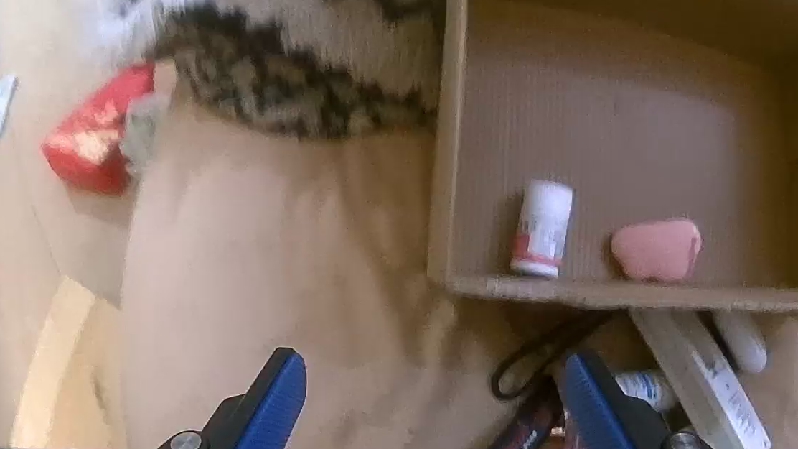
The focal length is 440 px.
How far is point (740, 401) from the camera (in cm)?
18.1
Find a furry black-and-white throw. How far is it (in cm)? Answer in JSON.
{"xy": [311, 34], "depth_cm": 20.9}
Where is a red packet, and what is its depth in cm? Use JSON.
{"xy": [96, 135], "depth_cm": 64.9}
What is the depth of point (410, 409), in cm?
20.0
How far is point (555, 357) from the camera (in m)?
0.209
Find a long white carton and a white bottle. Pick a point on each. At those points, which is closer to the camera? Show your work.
Long white carton: at (706, 386), depth: about 17.7 cm
White bottle: at (541, 228), depth: about 21.8 cm
Depths: 17.7 < 21.8
Closer to the camera: long white carton
